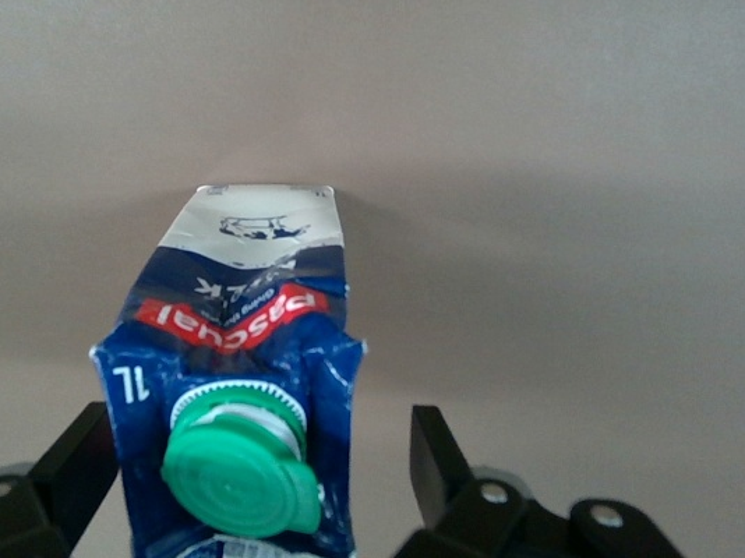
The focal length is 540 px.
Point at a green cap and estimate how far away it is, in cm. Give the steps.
Position in the image: (235, 468)
Endpoints: (163, 460), (303, 460)
Size in the image = 303 − 163 = 140 px
Real size ≈ 3.1 cm
Depth = focal length × real size ÷ size in the image = 540 × 3.1 ÷ 140 = 12.0 cm
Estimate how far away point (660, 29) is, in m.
0.27
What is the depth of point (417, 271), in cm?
30.5
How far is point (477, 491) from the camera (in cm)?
10.7
